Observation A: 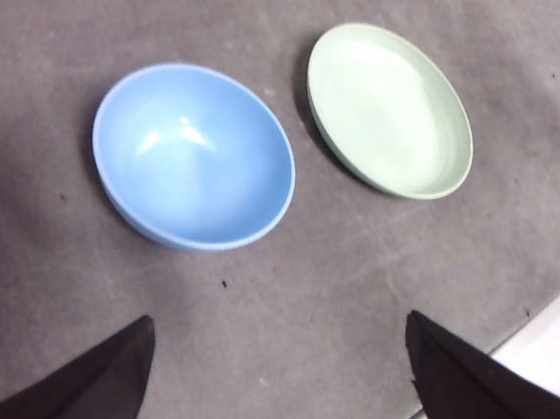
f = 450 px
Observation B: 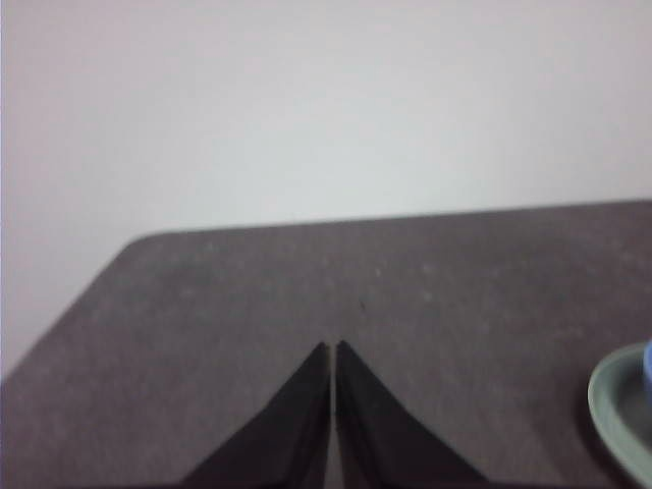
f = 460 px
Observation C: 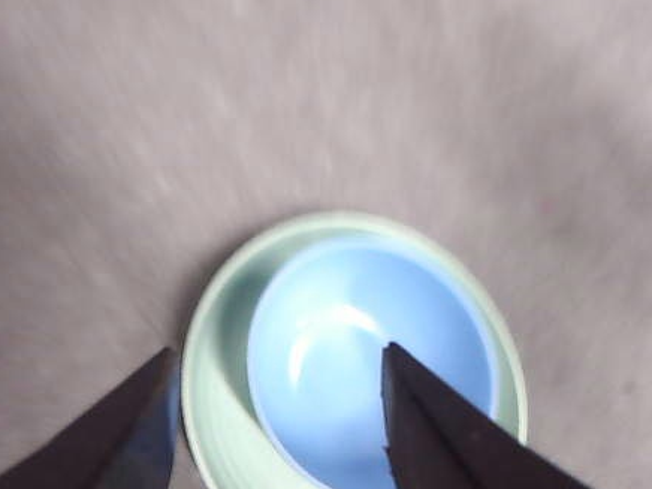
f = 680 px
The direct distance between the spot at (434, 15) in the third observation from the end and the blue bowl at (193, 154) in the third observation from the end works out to 432 millimetres.
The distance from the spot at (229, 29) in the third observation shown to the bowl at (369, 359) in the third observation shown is 255 millimetres.
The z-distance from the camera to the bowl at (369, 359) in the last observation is 423 millimetres.
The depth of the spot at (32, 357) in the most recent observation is 367 millimetres.
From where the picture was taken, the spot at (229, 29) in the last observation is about 484 millimetres away.
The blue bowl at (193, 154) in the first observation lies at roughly 350 millimetres from the camera.
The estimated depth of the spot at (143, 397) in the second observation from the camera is 396 millimetres.
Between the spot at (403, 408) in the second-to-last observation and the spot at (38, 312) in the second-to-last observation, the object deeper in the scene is the spot at (38, 312) in the second-to-last observation.
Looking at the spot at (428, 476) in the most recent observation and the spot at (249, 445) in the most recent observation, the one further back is the spot at (249, 445) in the most recent observation.
